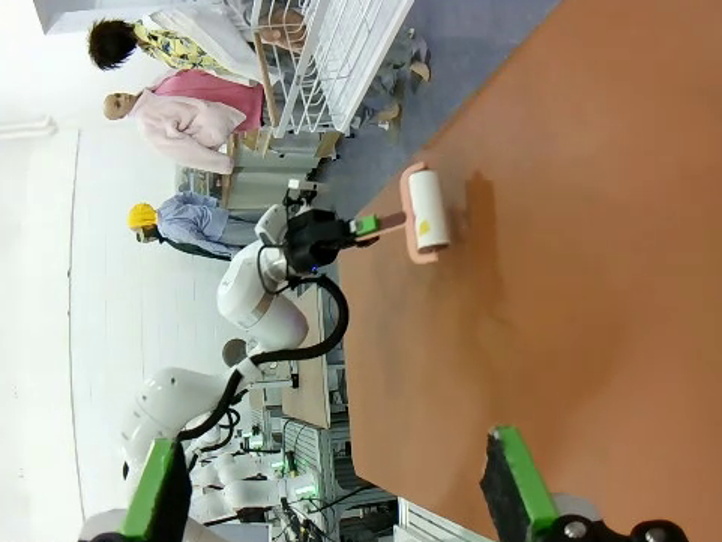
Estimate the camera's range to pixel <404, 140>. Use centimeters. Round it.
Roughly 300 cm from the viewpoint.

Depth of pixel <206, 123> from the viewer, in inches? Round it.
Looks like 98 in.

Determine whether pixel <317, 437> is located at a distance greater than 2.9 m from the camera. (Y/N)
N

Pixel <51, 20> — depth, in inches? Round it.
That's 107 in.

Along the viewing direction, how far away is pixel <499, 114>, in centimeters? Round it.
65 cm.

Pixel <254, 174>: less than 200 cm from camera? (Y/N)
N

